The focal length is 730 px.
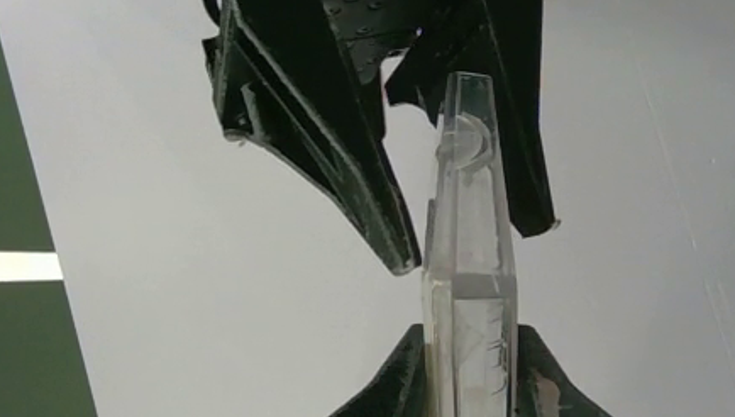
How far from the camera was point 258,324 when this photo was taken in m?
0.811

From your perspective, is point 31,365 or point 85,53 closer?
point 85,53

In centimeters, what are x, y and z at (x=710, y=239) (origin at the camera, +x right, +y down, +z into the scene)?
(32.1, 2.9, 64.6)

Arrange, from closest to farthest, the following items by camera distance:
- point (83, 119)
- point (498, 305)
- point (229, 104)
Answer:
point (498, 305)
point (229, 104)
point (83, 119)

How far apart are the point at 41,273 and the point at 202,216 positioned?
1299 mm

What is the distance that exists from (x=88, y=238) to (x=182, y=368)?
19.0 centimetres

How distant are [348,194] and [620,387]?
21.97 inches

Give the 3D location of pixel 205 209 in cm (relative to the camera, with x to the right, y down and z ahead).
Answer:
(-17.2, 0.2, 84.0)

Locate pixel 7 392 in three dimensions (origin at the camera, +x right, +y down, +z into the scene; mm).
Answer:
(-900, 471, 1998)

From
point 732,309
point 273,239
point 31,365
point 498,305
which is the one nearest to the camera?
point 498,305

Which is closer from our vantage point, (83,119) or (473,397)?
(473,397)

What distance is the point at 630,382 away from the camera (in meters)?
0.668

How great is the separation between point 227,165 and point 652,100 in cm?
45.2

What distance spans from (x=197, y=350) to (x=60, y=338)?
1259 mm

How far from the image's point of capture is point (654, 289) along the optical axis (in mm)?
664

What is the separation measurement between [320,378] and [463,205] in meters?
0.683

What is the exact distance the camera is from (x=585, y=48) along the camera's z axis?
70.0cm

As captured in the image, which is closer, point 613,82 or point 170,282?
point 613,82

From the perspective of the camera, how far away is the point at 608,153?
68.6 centimetres

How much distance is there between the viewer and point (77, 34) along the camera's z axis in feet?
2.991

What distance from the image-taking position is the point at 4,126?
79.25 inches

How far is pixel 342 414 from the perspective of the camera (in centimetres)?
9.3

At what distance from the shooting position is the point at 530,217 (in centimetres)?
19.6
